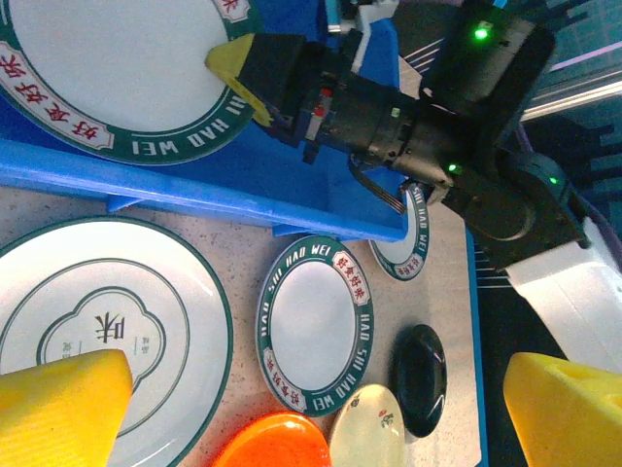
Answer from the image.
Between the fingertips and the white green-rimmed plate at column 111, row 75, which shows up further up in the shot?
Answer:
The white green-rimmed plate at column 111, row 75
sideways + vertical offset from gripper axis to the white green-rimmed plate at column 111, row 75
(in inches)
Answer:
Left by 5.2 in; up by 2.1 in
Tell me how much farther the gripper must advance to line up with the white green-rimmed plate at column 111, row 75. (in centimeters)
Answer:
Approx. 18.9 cm
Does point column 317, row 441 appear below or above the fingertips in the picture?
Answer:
Below
